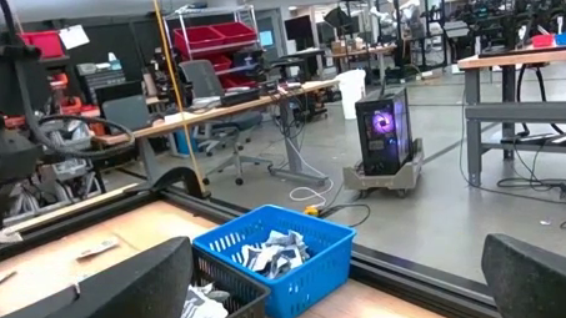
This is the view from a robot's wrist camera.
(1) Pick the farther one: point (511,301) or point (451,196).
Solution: Point (451,196).
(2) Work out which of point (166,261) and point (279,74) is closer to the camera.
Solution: Point (166,261).
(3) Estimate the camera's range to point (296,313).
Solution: 0.380 m.
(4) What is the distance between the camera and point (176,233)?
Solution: 0.651 m.
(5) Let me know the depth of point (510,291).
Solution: 0.090 m.
